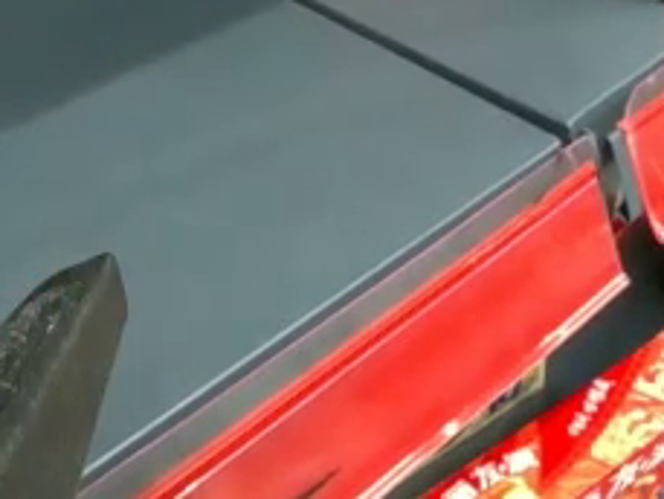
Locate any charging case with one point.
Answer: I don't see the charging case anywhere in the frame.
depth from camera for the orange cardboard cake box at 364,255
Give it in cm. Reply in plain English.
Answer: I can't tell, because I don't see any orange cardboard cake box.
Where in the image do you see any grey shelf board, and how far from the camera (in cm)?
Answer: 71,129, 28.4 centimeters
